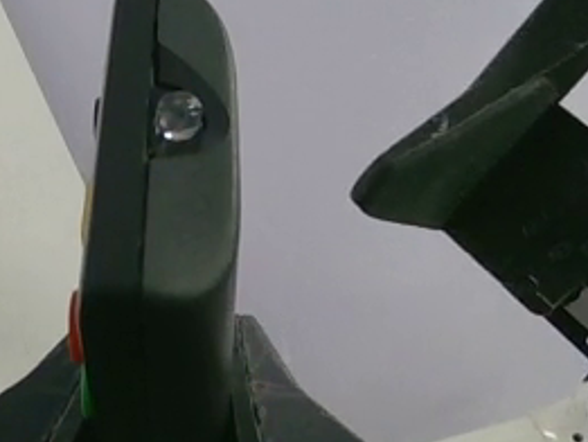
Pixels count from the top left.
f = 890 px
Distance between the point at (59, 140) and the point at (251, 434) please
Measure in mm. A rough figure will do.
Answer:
764 millimetres.
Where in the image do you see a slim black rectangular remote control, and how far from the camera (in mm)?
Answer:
(165, 127), 88 millimetres
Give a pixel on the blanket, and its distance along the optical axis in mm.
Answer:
I don't see the blanket anywhere in the frame.
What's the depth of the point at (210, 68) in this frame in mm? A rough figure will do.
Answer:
96 millimetres.
